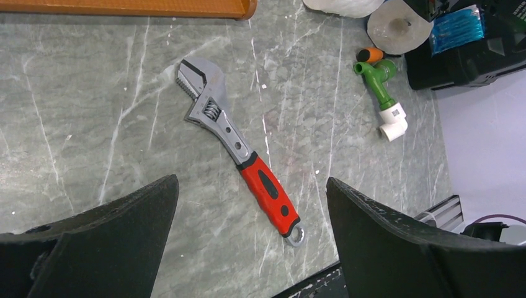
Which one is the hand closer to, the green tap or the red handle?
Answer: the red handle
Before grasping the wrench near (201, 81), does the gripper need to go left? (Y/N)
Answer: Y
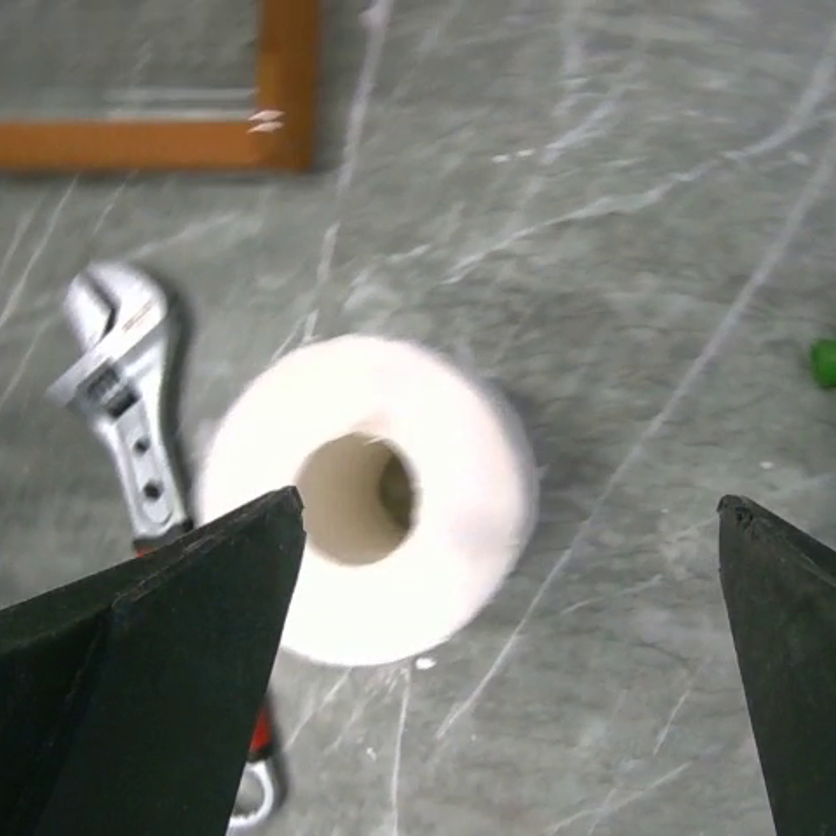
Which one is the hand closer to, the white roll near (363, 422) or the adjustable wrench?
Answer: the white roll
